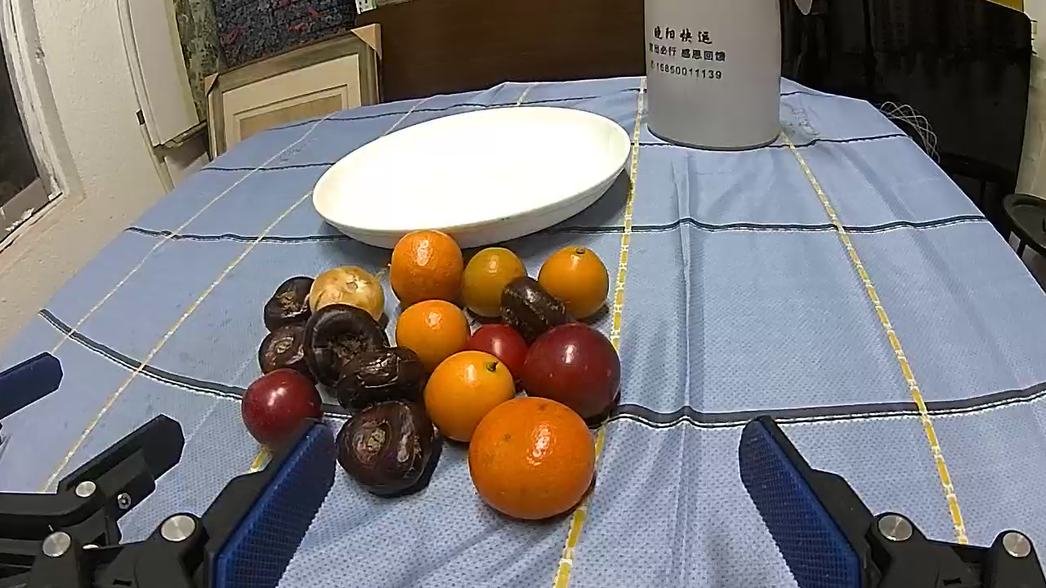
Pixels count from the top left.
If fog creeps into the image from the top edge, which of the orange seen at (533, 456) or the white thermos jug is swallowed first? the white thermos jug
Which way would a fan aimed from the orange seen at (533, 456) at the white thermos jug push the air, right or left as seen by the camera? right
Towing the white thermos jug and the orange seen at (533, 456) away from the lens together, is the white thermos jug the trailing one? no
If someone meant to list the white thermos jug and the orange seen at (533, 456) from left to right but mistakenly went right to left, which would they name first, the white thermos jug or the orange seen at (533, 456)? the white thermos jug
